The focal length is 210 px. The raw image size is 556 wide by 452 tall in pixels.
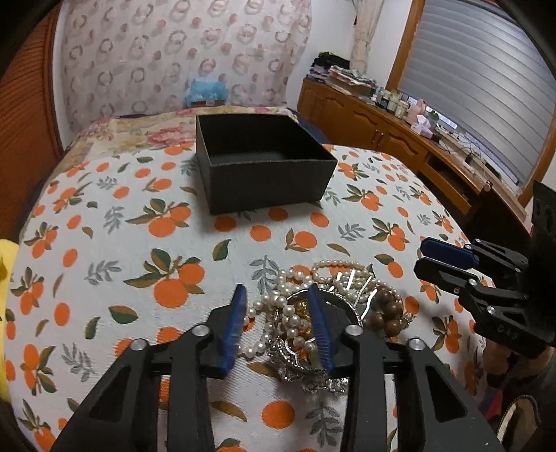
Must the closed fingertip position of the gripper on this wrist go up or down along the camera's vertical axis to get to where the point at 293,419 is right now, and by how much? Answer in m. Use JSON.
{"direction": "down", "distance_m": 0.084}

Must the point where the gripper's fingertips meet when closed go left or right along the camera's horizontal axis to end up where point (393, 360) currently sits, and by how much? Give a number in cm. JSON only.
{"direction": "right", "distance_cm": 4.4}

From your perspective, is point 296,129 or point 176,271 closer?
point 176,271

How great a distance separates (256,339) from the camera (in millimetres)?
135

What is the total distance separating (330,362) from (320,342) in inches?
0.65

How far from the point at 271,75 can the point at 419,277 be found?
2185 millimetres

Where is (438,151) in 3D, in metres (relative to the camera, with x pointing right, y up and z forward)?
(0.981, 0.521, 0.955)

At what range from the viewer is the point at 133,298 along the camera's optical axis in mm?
130

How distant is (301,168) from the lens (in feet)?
0.633

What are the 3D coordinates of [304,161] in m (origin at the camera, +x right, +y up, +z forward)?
(0.024, 0.069, 0.187)

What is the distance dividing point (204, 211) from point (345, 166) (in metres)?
0.237

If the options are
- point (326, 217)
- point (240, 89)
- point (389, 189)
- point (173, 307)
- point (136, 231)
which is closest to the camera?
point (173, 307)

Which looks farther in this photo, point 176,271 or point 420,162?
point 420,162

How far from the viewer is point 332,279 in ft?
0.571

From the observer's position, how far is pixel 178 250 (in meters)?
0.166

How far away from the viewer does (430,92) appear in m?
1.125

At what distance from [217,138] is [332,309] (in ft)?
0.810

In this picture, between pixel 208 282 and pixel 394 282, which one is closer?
pixel 208 282

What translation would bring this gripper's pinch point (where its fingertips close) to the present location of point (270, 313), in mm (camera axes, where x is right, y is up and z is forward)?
(-5, -20, 17)

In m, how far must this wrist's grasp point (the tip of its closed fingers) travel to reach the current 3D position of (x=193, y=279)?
0.069

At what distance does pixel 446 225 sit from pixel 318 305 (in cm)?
34.9

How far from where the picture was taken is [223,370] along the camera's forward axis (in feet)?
0.202

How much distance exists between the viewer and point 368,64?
57.24 inches

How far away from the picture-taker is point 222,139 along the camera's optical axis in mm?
253

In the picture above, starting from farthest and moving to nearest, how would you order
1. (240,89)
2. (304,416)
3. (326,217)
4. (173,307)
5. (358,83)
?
(240,89), (358,83), (326,217), (173,307), (304,416)

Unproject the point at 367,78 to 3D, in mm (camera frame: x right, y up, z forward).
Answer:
(764, 1350, 1336)

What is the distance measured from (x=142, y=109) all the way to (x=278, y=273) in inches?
82.25
